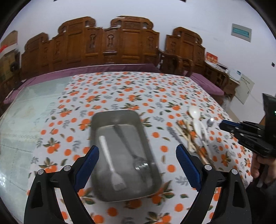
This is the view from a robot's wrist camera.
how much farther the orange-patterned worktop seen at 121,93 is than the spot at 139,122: 166 mm
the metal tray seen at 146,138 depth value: 223 mm
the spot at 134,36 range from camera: 1002 mm
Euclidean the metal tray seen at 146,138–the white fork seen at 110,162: 100 mm
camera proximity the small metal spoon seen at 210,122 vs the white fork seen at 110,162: The white fork
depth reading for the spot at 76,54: 959 mm
